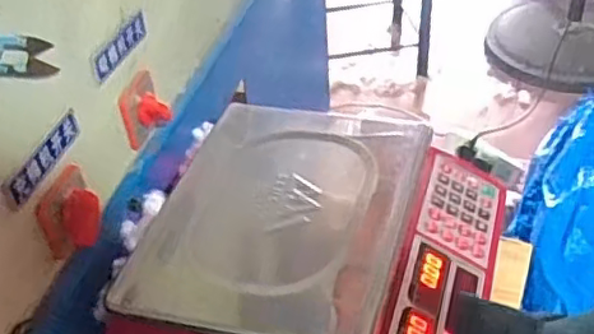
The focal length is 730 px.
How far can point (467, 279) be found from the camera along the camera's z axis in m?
0.68

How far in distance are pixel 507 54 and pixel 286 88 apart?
2.135ft

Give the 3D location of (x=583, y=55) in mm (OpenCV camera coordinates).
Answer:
(680, -265, 1719)

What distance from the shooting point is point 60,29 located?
604 millimetres

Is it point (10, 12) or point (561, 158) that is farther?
point (561, 158)

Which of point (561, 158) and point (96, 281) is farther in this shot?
point (561, 158)

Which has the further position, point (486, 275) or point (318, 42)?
point (318, 42)

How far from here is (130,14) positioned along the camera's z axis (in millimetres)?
702

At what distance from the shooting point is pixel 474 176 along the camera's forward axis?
2.494 feet

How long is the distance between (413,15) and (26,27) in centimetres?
145.3

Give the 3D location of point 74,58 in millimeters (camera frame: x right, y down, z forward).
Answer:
(-186, -91, 628)

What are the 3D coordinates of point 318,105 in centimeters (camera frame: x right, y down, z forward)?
(4.8, -14.0, 167.3)

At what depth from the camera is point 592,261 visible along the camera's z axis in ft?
3.40

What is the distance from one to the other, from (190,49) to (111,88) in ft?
0.58

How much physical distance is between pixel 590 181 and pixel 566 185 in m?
0.06

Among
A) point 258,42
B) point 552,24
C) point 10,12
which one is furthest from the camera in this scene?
point 552,24

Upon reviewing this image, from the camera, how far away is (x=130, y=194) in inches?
28.14

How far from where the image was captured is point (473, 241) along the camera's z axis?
70.7 cm

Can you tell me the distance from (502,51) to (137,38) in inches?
54.74

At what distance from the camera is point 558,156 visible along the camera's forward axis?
46.37 inches

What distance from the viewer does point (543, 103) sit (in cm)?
159.0

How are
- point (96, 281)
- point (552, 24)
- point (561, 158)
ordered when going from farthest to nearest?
point (552, 24) > point (561, 158) > point (96, 281)

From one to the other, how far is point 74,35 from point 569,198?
2.514 ft
